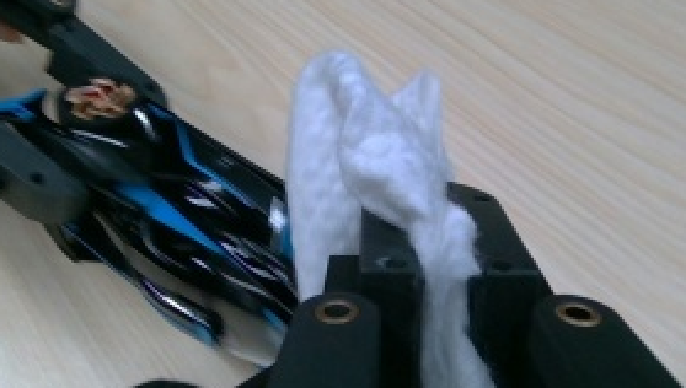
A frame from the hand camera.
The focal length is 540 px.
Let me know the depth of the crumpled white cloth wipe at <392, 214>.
8.8 cm, roughly.
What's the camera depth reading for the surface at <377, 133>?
That's 9.0 cm.
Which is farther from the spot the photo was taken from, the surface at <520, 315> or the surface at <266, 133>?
The surface at <266, 133> is the farther one.
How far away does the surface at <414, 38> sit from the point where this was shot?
About 27.1 cm from the camera.
